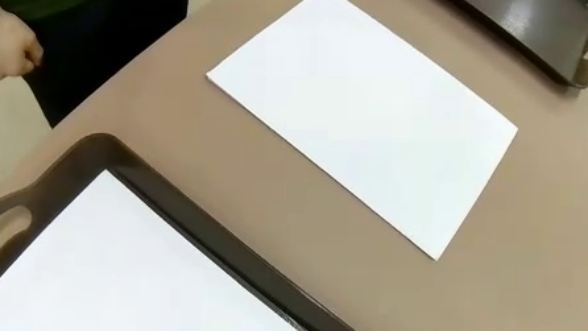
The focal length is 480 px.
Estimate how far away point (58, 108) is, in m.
0.703
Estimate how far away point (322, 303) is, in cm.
41.3
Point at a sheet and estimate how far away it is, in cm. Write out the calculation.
Pixel: (363, 112)
Edge pixels: (268, 27), (478, 195)
Apparent size = √((478 - 268)² + (195 - 27)²) = 269 px
True size ≈ 29.8 cm
Depth = focal length · true size / apparent size = 480 · 29.8 / 269 = 53.2 cm
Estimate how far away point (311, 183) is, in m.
0.454
